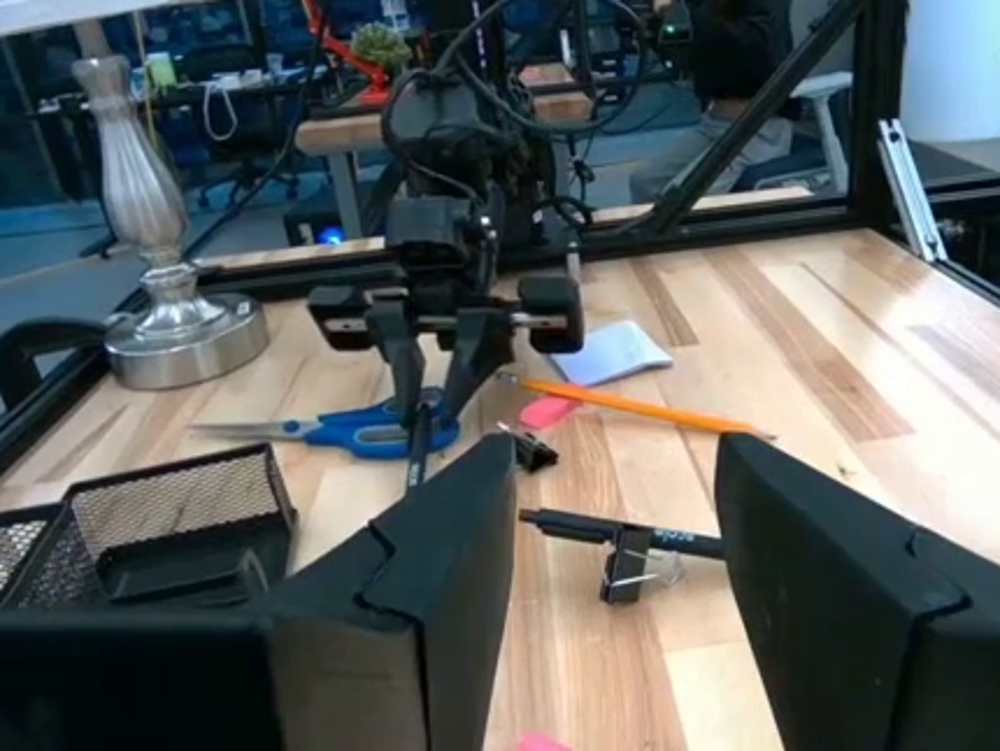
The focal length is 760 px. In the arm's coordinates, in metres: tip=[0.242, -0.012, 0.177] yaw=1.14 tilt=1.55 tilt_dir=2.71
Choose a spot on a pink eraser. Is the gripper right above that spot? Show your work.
Pink eraser: at (550, 410)
Spot straight below the gripper: below the picture
Offset right in the picture ≈ -0.028 m
Offset up in the picture ≈ 0.354 m
Picture right, in the arm's axes = (cos(yaw), sin(yaw)) = (cos(1.14), sin(1.14)) = (0.418, 0.909)
Picture up, in the arm's axes = (-sin(yaw), cos(yaw)) = (-0.909, 0.418)
Move = offset right × picture right + offset up × picture up = -0.028 × (0.418, 0.909) + 0.354 × (-0.909, 0.418) = (-0.333, 0.123) m
Target = tip + move = (0.242, -0.012) + (-0.333, 0.123) = (-0.091, 0.111) m
Length of the move = √((-0.333)² + 0.123²) = 0.355 m
Lined up (within 0.02 m)? 0.355 ≥ 0.02, so no
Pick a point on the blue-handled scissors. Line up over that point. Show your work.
Blue-handled scissors: at (363, 428)
Spot straight below the gripper: below the picture
Offset right in the picture ≈ -0.146 m
Offset up in the picture ≈ 0.331 m
Picture right, in the arm's axes = (cos(yaw), sin(yaw)) = (cos(1.14), sin(1.14)) = (0.418, 0.909)
Picture up, in the arm's axes = (-sin(yaw), cos(yaw)) = (-0.909, 0.418)
Move = offset right × picture right + offset up × picture up = -0.146 × (0.418, 0.909) + 0.331 × (-0.909, 0.418) = (-0.362, 0.006) m
Target = tip + move = (0.242, -0.012) + (-0.362, 0.006) = (-0.120, -0.006) m
Length of the move = √((-0.362)² + 0.006²) = 0.362 m
Lined up before the move (within 0.02 m)? 0.362 ≥ 0.02, so no
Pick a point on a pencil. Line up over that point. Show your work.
Pencil: at (698, 422)
Spot straight below the gripper: below the picture
Offset right in the picture ≈ 0.063 m
Offset up in the picture ≈ 0.318 m
Picture right, in the arm's axes = (cos(yaw), sin(yaw)) = (cos(1.14), sin(1.14)) = (0.418, 0.909)
Picture up, in the arm's axes = (-sin(yaw), cos(yaw)) = (-0.909, 0.418)
Move = offset right × picture right + offset up × picture up = 0.063 × (0.418, 0.909) + 0.318 × (-0.909, 0.418) = (-0.263, 0.190) m
Target = tip + move = (0.242, -0.012) + (-0.263, 0.190) = (-0.021, 0.178) m
Length of the move = √((-0.263)² + 0.190²) = 0.324 m
Lined up before the move (within 0.02 m)? 0.324 ≥ 0.02, so no
